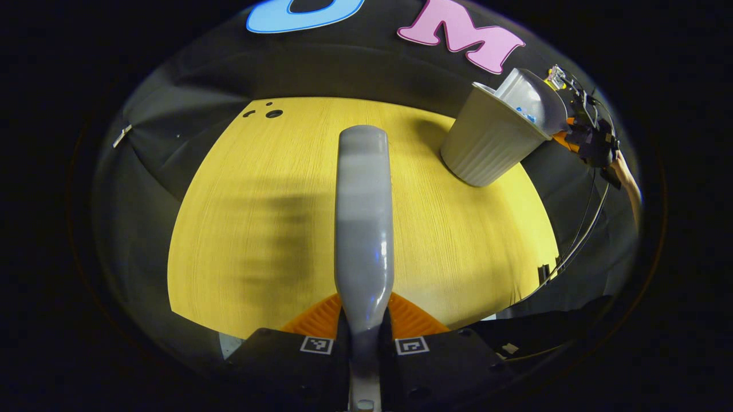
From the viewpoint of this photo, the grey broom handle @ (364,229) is 4 in away.
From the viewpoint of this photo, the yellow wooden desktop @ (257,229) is 11 in away.
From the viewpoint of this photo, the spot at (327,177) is 14 in away.
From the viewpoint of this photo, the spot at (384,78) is 17 in away.
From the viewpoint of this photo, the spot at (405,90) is 19 in away.
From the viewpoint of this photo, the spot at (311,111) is 19 in away.
